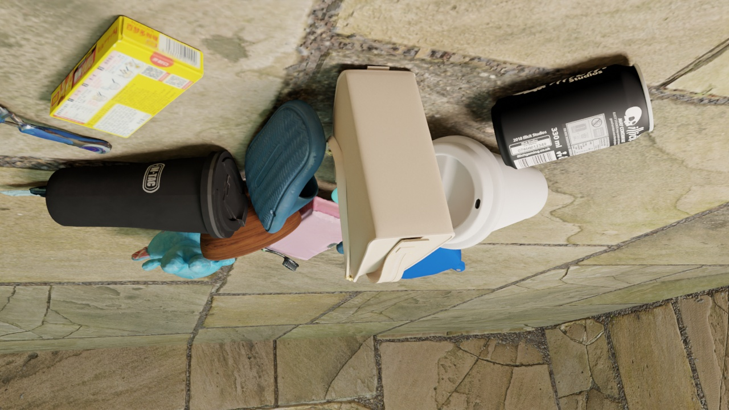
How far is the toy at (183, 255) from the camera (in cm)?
83.1
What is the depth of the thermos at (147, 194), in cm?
63.9
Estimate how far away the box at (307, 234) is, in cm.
84.8
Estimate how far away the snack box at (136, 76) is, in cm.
47.7
